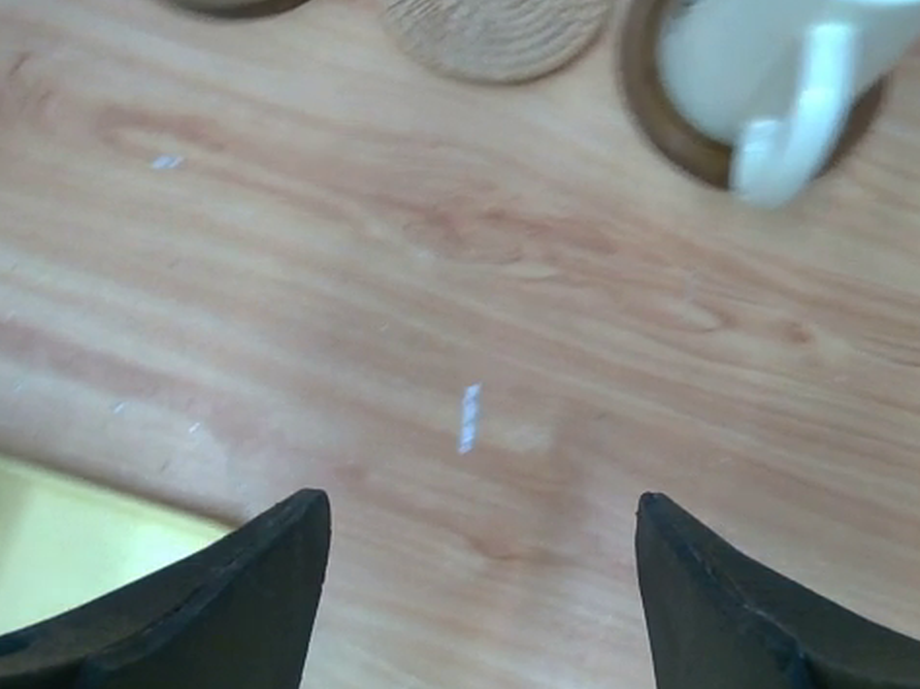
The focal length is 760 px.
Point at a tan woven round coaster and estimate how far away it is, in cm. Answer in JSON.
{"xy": [503, 18], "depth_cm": 30.2}
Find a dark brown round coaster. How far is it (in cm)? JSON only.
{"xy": [697, 154], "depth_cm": 29.9}
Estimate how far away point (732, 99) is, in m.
0.272
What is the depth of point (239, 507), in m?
0.285
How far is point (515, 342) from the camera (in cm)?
29.6
